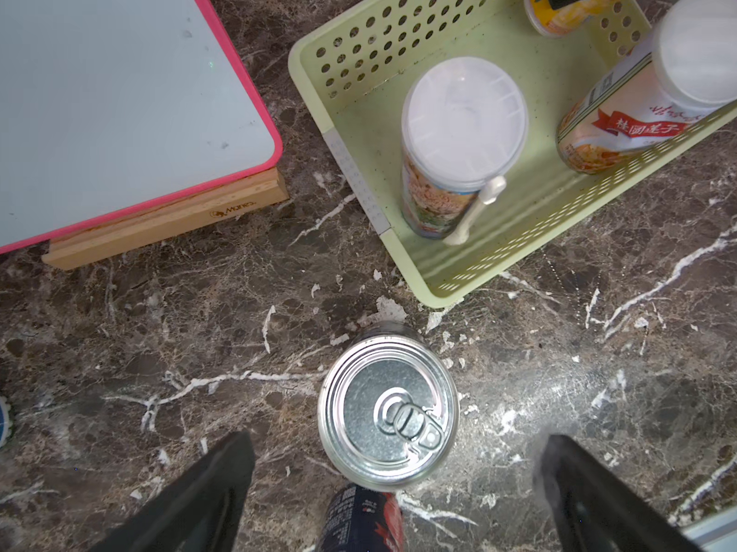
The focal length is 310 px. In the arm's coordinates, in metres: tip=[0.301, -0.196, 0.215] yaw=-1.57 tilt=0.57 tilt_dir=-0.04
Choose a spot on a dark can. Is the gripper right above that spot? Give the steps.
Dark can: at (365, 518)
Going straight down, the gripper lands at: (393, 379)
Error right in the image ≈ -0.021 m
Error up in the image ≈ -0.111 m
Image right, in the arm's axes = (cos(yaw), sin(yaw)) = (cos(-1.57), sin(-1.57)) = (0.001, -1.000)
Image up, in the arm's axes = (-sin(yaw), cos(yaw)) = (1.000, 0.001)
Move = error right * image right + error up * image up = -0.021 * (0.001, -1.000) + (-0.111) * (1.000, 0.001) = (-0.111, 0.021) m
Target = tip + move = (0.301, -0.196) + (-0.111, 0.021) = (0.190, -0.175) m
Distance to move = sqrt((-0.111)^2 + 0.021^2) = 0.113 m
Lined up (within 0.02 m)? 0.113 >= 0.02, so no
